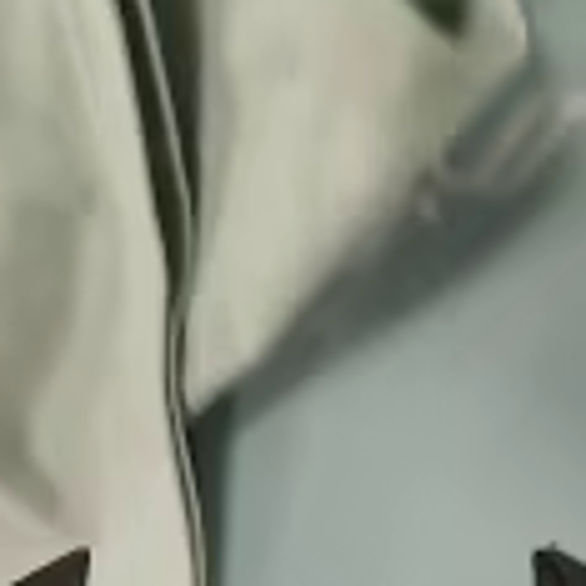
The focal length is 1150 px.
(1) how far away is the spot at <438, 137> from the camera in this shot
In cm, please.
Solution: 19.2 cm.
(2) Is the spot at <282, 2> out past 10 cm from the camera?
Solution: Yes.
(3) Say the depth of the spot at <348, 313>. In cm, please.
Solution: 22.2 cm.
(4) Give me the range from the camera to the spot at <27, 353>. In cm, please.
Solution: 27.8 cm.
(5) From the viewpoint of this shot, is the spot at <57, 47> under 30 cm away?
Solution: Yes.
